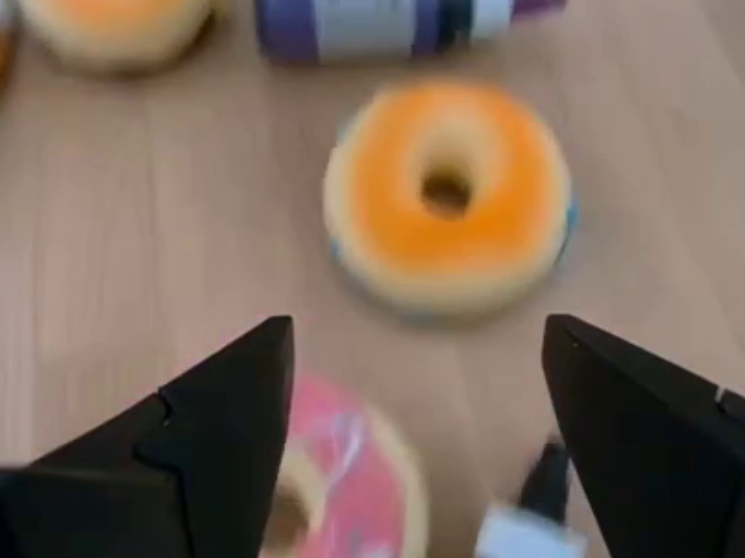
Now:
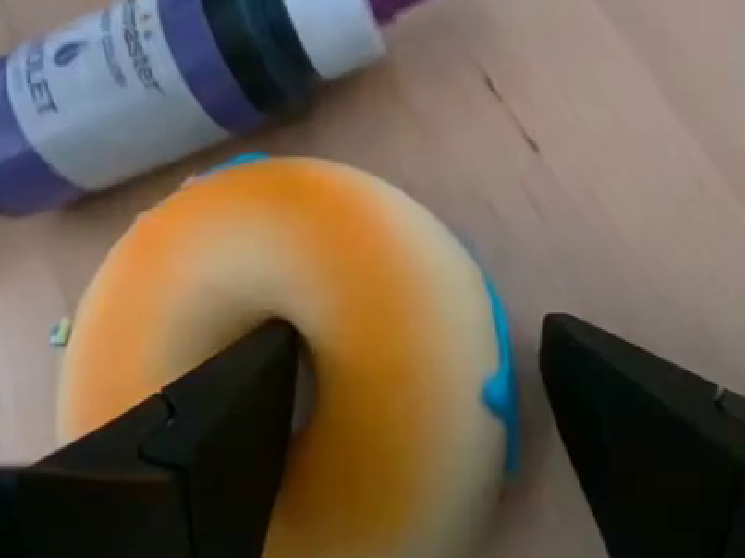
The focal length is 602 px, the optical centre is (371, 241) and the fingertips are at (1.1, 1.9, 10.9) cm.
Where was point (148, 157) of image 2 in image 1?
[363, 51]
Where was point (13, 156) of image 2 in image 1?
[298, 21]
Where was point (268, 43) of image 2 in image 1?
[462, 9]
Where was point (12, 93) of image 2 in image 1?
out of view
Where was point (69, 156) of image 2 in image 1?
[331, 33]
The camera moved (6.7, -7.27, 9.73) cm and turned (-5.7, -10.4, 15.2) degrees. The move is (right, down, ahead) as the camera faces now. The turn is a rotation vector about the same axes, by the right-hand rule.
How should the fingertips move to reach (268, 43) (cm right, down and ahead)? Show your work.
In image 1: (462, 9)
Lens distortion: small
With the camera's turn undone = (462, 9) rotated by (5.7, 10.4, -15.2) degrees = (505, -105)
Disparity in x = 505 − 268 = 237 px
Pixels from centre = 505 − 371 = 134 px
Depth = (focal length × move right − pixels from centre × move ahead) / disparity = (602 × 6.7 − 134 × 9.73) / 237 = (4033.4 − 1303.82) / 237 = 2729.58 / 237 = 11.5 cm
Right of the camera = (x − centre x) × depth / focal length = (268 − 371) × 11.5 / 602 = -2.0 cm
Down from the camera = (y − centre y) × depth / focal length = (43 − 241) × 11.5 / 602 = -3.8 cm
Offset = (right, down, depth) − fingertips = (-2.0, -3.8, 11.5) − (1.1, 1.9, 10.9) = (-3.1, -5.7, 0.6) cm
Between the fingers? no
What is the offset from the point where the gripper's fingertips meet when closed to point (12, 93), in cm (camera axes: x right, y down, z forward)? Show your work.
In image 1: out of view, so can't triangulate
Depth by eye ≈ 11.8 cm
Right of the camera = (x − centre x) × depth / focal length = (12 − 371) × 11.8 / 602 = -7.0 cm
Down from the camera = (y − centre y) × depth / focal length = (93 − 241) × 11.8 / 602 = -2.9 cm
Offset = (right, down, depth) − fingertips = (-7.0, -2.9, 11.8) − (1.1, 1.9, 10.9) = (-8.1, -4.8, 0.9) cm
Between the fingers? no
